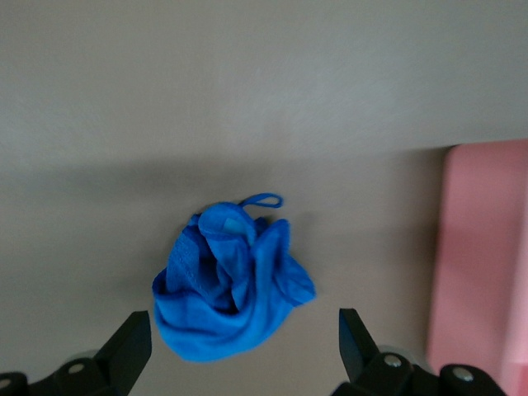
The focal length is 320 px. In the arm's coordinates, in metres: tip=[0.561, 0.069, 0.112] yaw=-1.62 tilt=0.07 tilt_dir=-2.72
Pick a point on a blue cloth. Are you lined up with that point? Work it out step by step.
Blue cloth: at (229, 284)
Where the gripper would land: (247, 257)
Offset right in the image ≈ -0.015 m
Offset up in the image ≈ -0.022 m
Image right, in the arm's axes = (cos(yaw), sin(yaw)) = (cos(-1.62), sin(-1.62)) = (-0.049, -0.999)
Image up, in the arm's axes = (-sin(yaw), cos(yaw)) = (0.999, -0.049)
Move = offset right × image right + offset up × image up = -0.015 × (-0.049, -0.999) + (-0.022) × (0.999, -0.049) = (-0.021, 0.016) m
Target = tip + move = (0.561, 0.069) + (-0.021, 0.016) = (0.540, 0.085) m
Length of the move = √((-0.021)² + 0.016²) = 0.026 m
Lined up (within 0.02 m)? 0.026 ≥ 0.02, so no
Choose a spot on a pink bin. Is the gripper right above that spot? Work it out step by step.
Pink bin: at (479, 309)
Where the gripper would land: (247, 257)
Offset right in the image ≈ 0.171 m
Offset up in the image ≈ -0.036 m
Image right, in the arm's axes = (cos(yaw), sin(yaw)) = (cos(-1.62), sin(-1.62)) = (-0.049, -0.999)
Image up, in the arm's axes = (-sin(yaw), cos(yaw)) = (0.999, -0.049)
Move = offset right × image right + offset up × image up = 0.171 × (-0.049, -0.999) + (-0.036) × (0.999, -0.049) = (-0.044, -0.169) m
Target = tip + move = (0.561, 0.069) + (-0.044, -0.169) = (0.517, -0.100) m
Length of the move = √((-0.044)² + (-0.169)²) = 0.175 m
Lined up (within 0.02 m)? 0.175 ≥ 0.02, so no
